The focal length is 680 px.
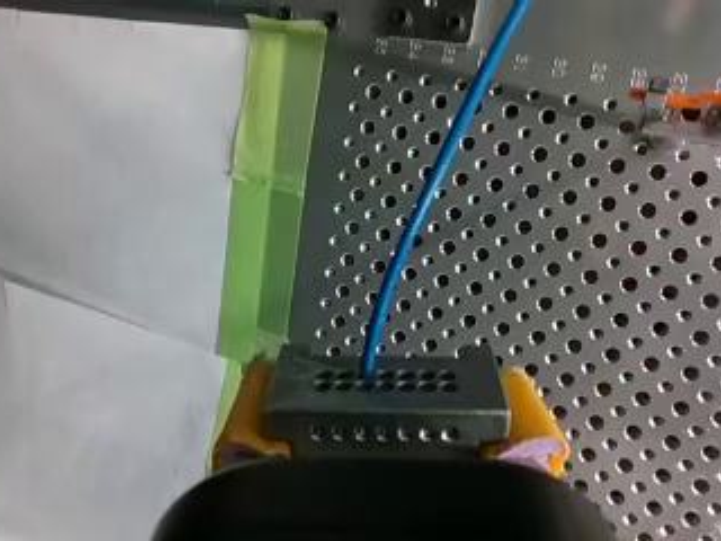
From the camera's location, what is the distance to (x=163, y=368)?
18.80 inches

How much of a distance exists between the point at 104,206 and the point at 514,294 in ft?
0.941

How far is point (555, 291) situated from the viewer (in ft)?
1.231

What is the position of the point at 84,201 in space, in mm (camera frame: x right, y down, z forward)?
(-194, -48, 484)

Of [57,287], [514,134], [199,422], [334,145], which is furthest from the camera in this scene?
[57,287]

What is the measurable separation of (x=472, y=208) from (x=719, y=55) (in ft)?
0.468

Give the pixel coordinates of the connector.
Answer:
(386, 395)

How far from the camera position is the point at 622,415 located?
0.372 m

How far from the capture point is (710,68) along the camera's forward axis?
335mm

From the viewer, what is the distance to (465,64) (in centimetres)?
37.6

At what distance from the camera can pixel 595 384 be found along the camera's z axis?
37.4 centimetres

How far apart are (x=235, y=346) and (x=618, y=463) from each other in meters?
0.247

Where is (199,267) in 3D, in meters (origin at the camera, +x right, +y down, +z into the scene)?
(-0.107, -0.002, 0.454)

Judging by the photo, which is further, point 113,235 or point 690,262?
point 113,235

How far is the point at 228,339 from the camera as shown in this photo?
17.83 inches

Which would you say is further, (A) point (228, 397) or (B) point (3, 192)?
(B) point (3, 192)

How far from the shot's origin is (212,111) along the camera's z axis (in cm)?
43.5

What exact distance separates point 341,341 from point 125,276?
167 mm
